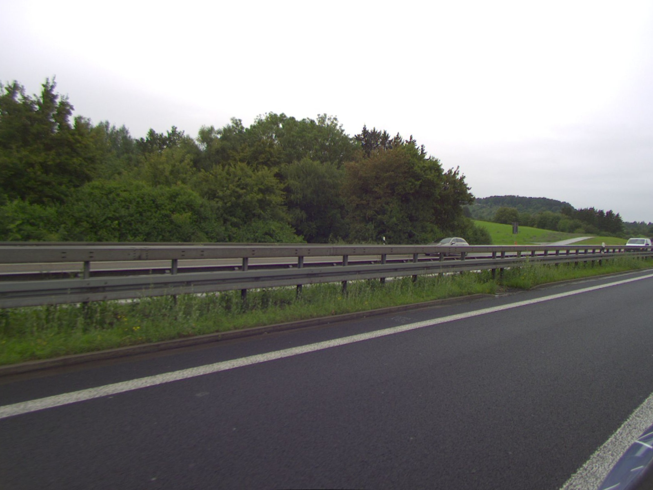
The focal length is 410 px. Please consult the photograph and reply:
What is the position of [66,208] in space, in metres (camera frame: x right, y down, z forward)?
(-13.07, -1.78, 20.20)

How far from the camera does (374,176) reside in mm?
41026

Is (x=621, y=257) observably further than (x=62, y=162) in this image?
Yes

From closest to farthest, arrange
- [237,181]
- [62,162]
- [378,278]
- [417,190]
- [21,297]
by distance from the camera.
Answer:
1. [21,297]
2. [378,278]
3. [62,162]
4. [237,181]
5. [417,190]

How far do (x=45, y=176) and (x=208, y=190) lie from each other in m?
9.99

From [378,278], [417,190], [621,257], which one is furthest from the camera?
[417,190]

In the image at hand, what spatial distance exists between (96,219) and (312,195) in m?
25.5

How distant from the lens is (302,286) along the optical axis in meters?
8.43

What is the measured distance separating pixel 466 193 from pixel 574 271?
26611mm

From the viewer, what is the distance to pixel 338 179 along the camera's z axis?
45058 millimetres

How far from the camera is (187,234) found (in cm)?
2339

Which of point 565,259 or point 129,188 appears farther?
point 129,188

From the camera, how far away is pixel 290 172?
146 feet

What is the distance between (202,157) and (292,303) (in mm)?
43476

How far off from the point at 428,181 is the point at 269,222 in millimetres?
16981

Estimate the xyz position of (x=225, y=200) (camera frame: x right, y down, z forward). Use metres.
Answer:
(-6.77, -2.86, 26.91)

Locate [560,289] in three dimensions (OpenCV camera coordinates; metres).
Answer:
(7.33, 1.33, 12.76)

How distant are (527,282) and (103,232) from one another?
19.6 metres

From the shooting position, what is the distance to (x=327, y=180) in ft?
144

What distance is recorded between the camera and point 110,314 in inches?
264

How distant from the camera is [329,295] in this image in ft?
28.0

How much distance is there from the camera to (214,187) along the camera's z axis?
1088 inches

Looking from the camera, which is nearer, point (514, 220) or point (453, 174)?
point (453, 174)
